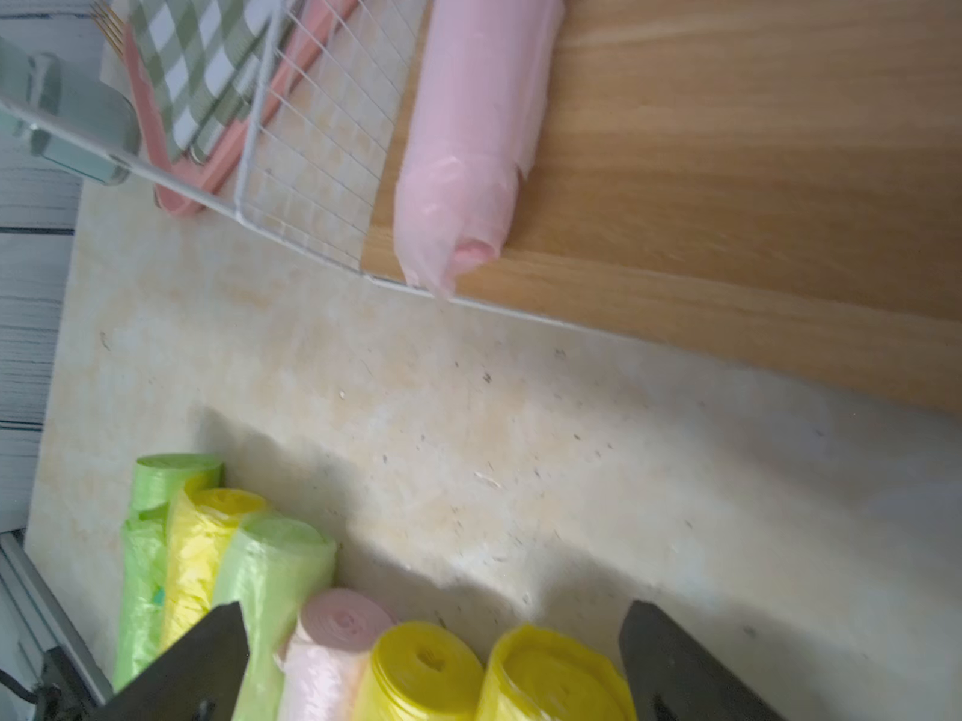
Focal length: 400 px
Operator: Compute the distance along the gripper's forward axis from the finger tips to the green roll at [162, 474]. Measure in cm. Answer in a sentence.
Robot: The remaining forward travel before the fingers are even with the green roll at [162, 474] is 13.7 centimetres.
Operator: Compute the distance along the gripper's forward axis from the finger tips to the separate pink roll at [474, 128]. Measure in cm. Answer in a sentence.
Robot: The remaining forward travel before the fingers are even with the separate pink roll at [474, 128] is 8.9 centimetres.
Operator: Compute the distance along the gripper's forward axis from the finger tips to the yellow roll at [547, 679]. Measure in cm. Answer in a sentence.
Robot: The remaining forward travel before the fingers are even with the yellow roll at [547, 679] is 1.7 centimetres.
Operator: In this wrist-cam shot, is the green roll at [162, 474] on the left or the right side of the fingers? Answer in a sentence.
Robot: Relative to my fingers, the green roll at [162, 474] is on my left.
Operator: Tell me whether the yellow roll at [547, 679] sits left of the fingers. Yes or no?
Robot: no
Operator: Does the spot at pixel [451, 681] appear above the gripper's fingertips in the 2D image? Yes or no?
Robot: No.
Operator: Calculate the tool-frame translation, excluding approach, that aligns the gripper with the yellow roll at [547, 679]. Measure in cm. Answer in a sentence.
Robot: To line the gripper up with the yellow roll at [547, 679] in its own frame, it should move 3.6 centimetres to the right and 5.4 centimetres down.
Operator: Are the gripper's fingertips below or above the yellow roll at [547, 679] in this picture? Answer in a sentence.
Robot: In the picture, the gripper's fingertips are above the yellow roll at [547, 679].
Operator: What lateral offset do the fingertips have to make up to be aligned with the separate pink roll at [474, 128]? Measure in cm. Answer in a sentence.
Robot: To line the gripper up with the separate pink roll at [474, 128], it needs to move 1.1 centimetres to the right.
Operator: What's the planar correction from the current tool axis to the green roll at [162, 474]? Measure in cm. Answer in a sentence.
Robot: To center the green roll at [162, 474] on the tool axis, the gripper moves 17.3 centimetres to the left and 7.2 centimetres down.
